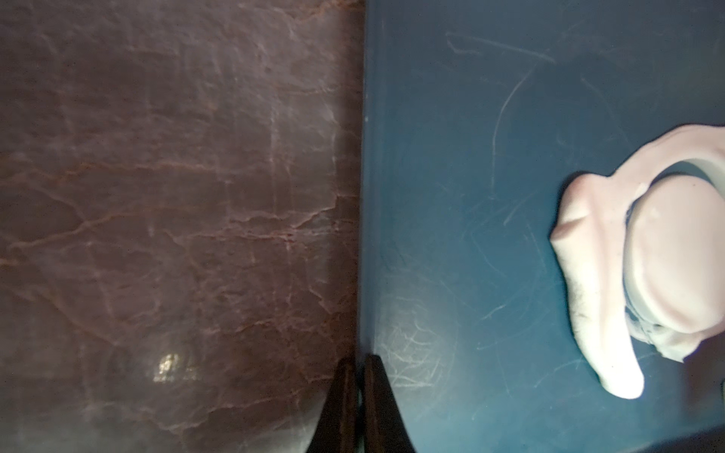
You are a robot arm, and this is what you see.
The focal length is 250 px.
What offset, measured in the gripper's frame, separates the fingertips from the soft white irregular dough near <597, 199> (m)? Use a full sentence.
Relative to the gripper's fingertips, the soft white irregular dough near <597, 199> is positioned 0.103 m to the right, 0.048 m up and 0.040 m forward.
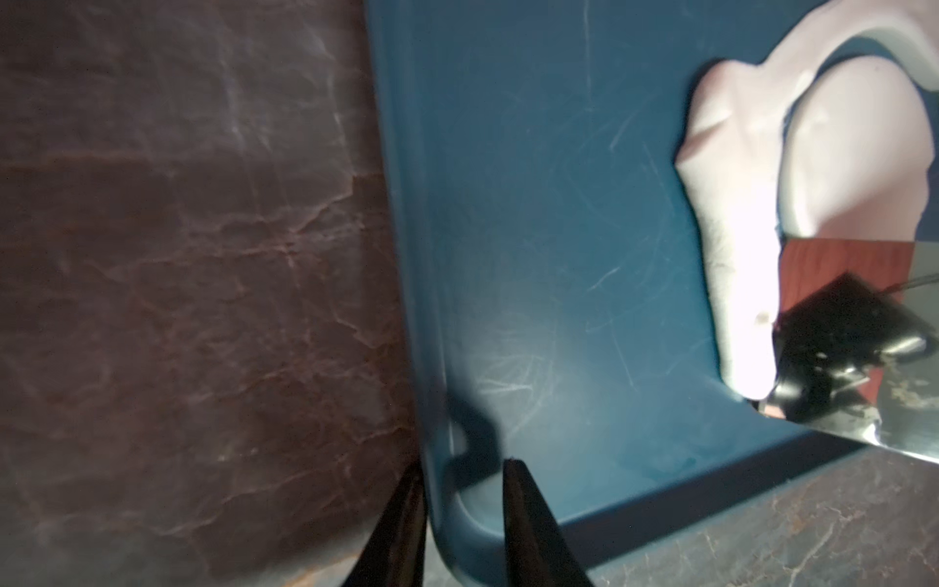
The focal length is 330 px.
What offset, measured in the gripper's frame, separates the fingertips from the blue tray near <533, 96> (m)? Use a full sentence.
Relative to the gripper's fingertips, the blue tray is positioned 0.018 m to the right, 0.092 m up and 0.037 m forward.
